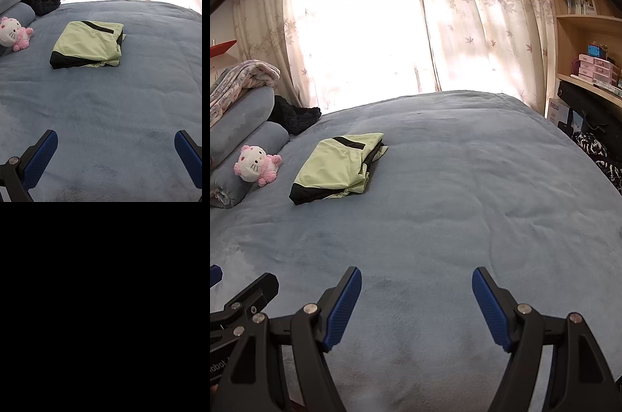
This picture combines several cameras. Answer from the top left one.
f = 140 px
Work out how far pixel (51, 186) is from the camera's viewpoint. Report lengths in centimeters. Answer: I'd estimate 23.6 cm.
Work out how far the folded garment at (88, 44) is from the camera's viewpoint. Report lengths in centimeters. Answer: I'd estimate 47.1 cm.
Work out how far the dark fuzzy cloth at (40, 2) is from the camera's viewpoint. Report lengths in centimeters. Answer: I'd estimate 84.5 cm.
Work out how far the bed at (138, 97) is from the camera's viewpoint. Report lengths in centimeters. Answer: I'd estimate 35.8 cm.
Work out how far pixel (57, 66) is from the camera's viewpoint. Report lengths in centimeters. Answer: I'd estimate 45.3 cm.
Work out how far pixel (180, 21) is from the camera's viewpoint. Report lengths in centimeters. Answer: I'd estimate 64.9 cm.
